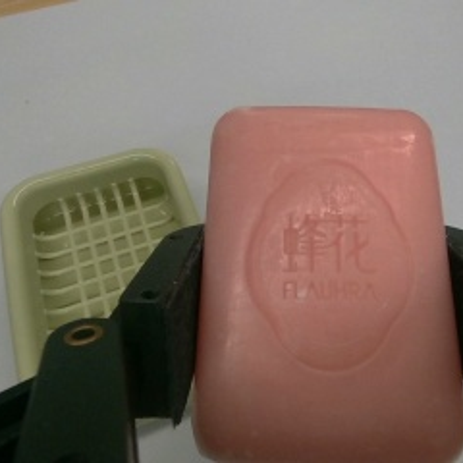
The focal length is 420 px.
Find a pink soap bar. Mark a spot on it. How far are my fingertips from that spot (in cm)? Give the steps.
Where the fingertips would meet: at (312, 255), depth ≈ 11.2 cm
Pink soap bar: at (328, 371), depth ≈ 7.4 cm
Forward = object depth − fingertip depth = 7.4 − 11.2 = -3.8 cm
Right of the fingertips ≈ -0.1 cm
Down from the fingertips ≈ 1.8 cm
Total distance = √(forward² + right² + down²) = √((-3.8)² + (-0.1)² + 1.8²) = 4.2 cm
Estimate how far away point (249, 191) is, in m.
0.082
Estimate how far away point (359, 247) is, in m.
0.079
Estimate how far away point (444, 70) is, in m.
0.296
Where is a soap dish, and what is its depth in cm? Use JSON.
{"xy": [91, 215], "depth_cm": 21.0}
